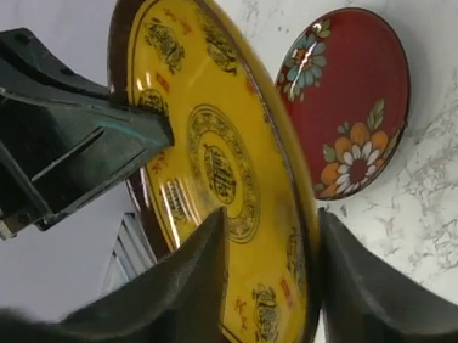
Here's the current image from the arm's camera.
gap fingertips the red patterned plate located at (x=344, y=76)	27.2 centimetres
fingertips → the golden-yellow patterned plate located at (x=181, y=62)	7.5 centimetres
